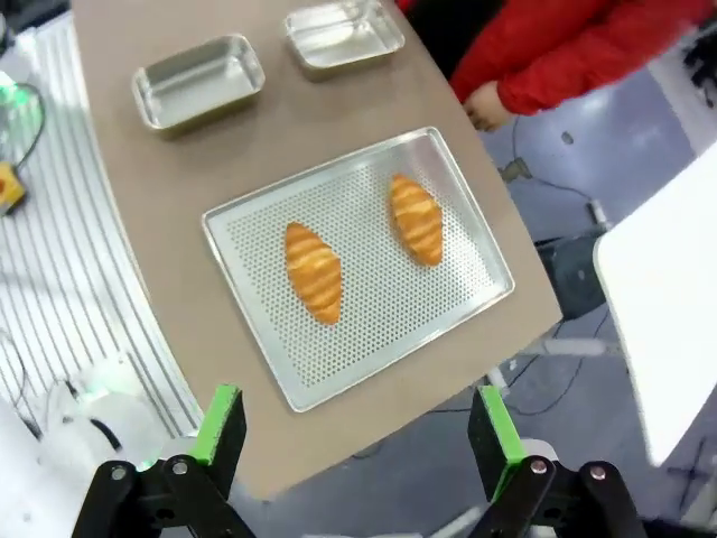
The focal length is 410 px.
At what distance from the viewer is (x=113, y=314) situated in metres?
0.615

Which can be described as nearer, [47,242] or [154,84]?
[154,84]

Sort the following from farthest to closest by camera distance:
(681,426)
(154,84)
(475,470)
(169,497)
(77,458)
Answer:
1. (475,470)
2. (681,426)
3. (154,84)
4. (77,458)
5. (169,497)

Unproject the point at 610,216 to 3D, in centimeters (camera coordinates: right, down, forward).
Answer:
(136.5, -33.0, 190.8)

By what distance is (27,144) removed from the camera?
59.1cm

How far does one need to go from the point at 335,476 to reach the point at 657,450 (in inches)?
42.82

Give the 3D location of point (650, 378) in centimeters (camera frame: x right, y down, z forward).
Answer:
(66.6, 23.1, 74.2)

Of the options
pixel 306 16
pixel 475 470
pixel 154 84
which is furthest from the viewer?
pixel 475 470

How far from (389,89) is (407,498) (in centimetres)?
144.1

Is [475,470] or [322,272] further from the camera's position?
[475,470]

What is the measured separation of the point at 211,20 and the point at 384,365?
65.1 cm

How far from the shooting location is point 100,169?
24.94 inches

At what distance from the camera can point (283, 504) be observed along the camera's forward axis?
131.8 centimetres

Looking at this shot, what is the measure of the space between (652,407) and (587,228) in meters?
1.338

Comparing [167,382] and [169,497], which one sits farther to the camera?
[167,382]

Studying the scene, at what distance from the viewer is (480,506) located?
1.510 meters

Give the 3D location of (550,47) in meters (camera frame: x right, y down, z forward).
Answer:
(0.330, -0.397, 0.568)

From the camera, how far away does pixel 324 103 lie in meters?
0.610

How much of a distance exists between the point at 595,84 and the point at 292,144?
0.514 meters

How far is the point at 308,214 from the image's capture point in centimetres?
57.9

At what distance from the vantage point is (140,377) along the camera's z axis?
0.610m

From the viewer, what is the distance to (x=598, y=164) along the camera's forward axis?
1.935 meters

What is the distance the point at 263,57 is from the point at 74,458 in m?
0.651
